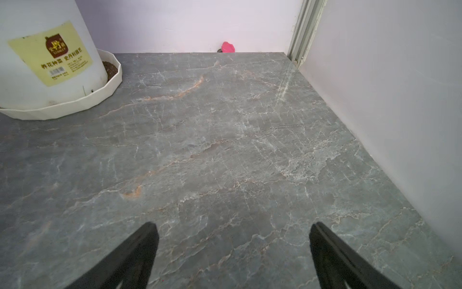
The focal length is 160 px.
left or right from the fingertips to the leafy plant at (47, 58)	left
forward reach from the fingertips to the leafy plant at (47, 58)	5.4 inches
